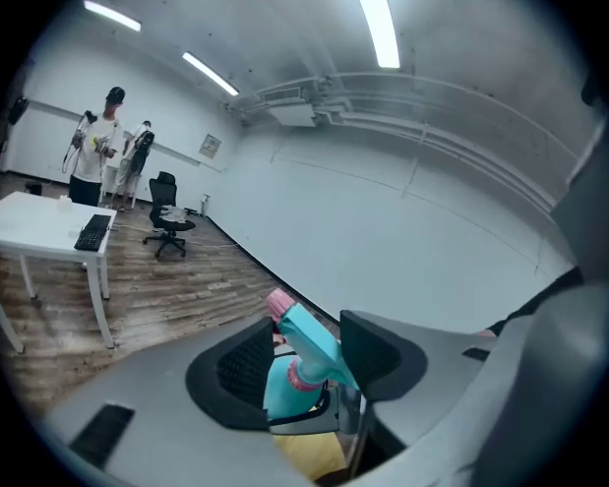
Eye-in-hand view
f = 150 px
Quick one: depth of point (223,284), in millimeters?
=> ~1963 millimeters
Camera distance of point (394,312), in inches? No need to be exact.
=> ~75 inches
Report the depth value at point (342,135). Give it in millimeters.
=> ~2455 millimeters
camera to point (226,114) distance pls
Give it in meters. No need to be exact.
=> ~3.33 meters
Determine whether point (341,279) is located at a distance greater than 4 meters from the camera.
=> no
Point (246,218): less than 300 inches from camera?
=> yes
